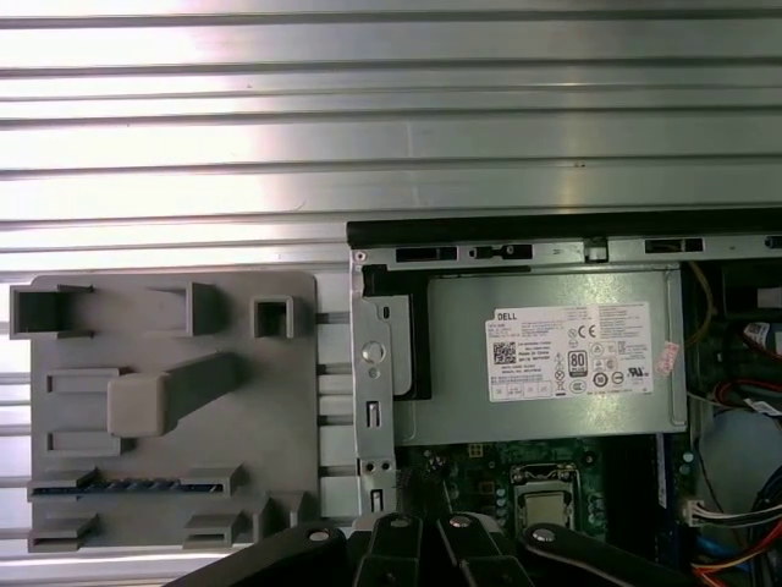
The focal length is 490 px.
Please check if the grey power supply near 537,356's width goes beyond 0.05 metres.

Yes.

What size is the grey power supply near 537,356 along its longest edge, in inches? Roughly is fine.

4 inches.

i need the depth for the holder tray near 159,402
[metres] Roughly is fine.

0.23 metres.

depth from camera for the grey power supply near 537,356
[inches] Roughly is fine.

9 inches.

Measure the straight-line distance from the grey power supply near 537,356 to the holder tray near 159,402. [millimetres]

181 millimetres.

